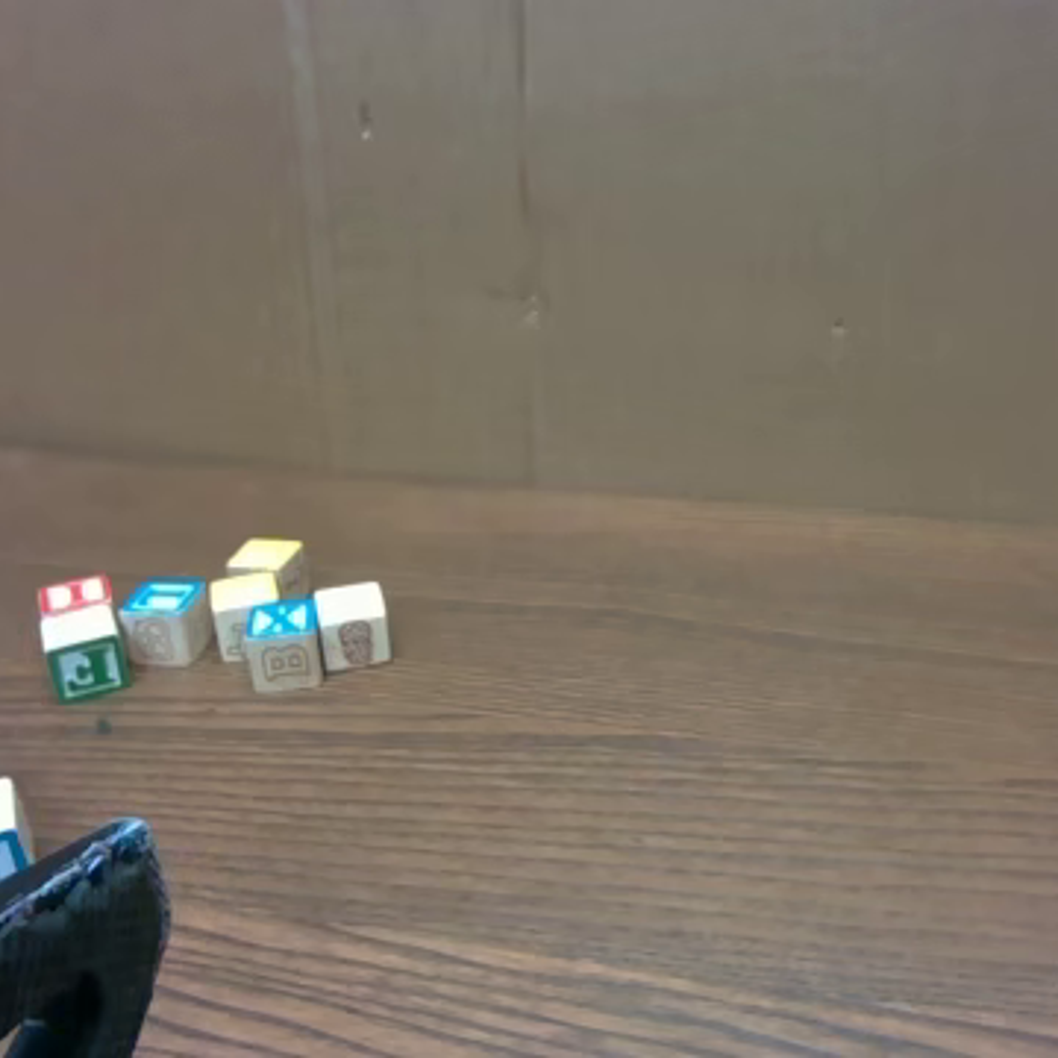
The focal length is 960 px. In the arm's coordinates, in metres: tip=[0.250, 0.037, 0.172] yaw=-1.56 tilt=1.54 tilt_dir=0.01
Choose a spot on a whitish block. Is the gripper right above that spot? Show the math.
Whitish block: pixel (351, 606)
Going straight down, the gripper lands: below the image
Offset right in the image ≈ -0.126 m
Offset up in the image ≈ 0.313 m
Image right, in the arm's axes = (cos(yaw), sin(yaw)) = (cos(-1.56), sin(-1.56)) = (0.011, -1.000)
Image up, in the arm's axes = (-sin(yaw), cos(yaw)) = (1.000, 0.011)
Move = offset right · image right + offset up · image up = -0.126 · (0.011, -1.000) + 0.313 · (1.000, 0.011) = (0.312, 0.129) m
New position = tip + move = (0.250, 0.037) + (0.312, 0.129) = (0.562, 0.166) m
Distance to move = √(0.312² + 0.129²) = 0.338 m
Lined up (within 0.02 m)? 0.338 ≥ 0.02, so no
